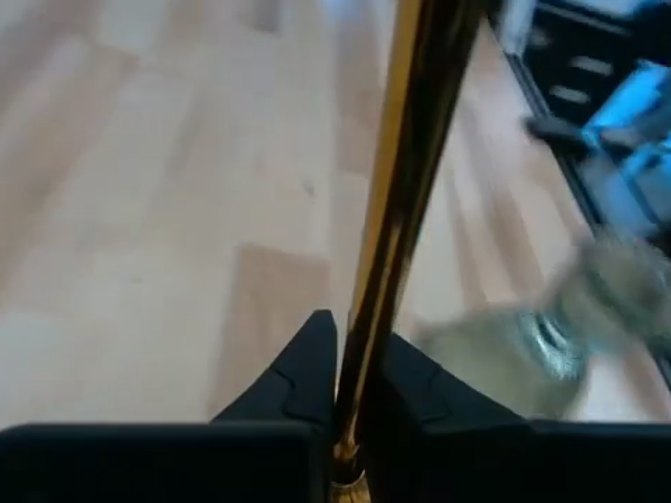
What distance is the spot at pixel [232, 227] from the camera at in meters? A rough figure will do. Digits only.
0.24

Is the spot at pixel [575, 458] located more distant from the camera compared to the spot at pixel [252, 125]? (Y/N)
N

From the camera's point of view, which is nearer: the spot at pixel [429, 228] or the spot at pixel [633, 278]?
spot at pixel [633, 278]

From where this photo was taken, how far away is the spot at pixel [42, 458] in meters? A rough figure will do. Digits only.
0.03

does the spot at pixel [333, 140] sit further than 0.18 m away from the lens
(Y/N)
Y

